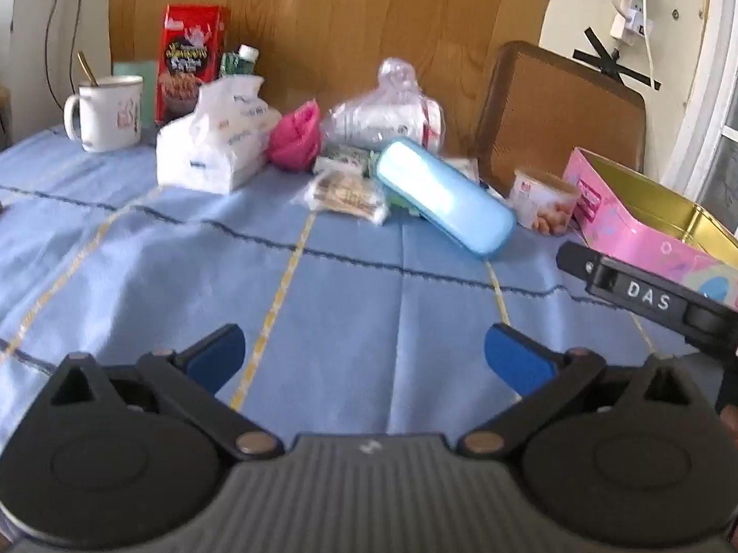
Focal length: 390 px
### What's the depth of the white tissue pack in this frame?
Around 31.1 cm.

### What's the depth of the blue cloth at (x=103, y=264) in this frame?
Around 21.3 cm.

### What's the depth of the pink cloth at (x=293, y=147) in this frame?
Around 38.6 cm.

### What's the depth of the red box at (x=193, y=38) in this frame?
Around 42.8 cm.

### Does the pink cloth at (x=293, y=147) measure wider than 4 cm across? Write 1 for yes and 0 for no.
1

